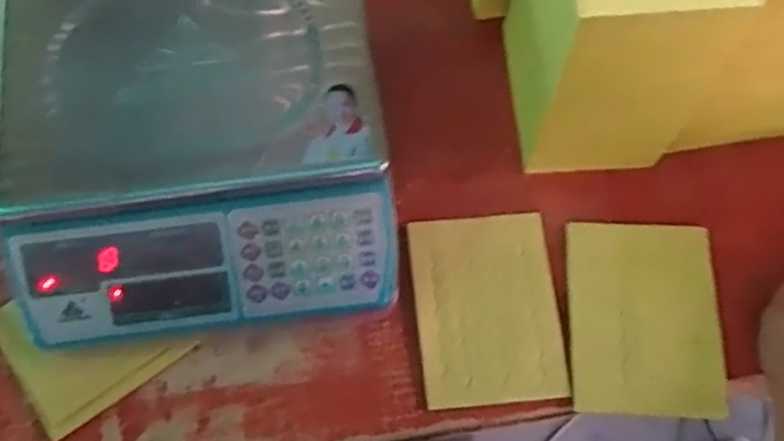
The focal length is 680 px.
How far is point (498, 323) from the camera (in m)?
0.575
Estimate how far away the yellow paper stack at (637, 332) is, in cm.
57.8
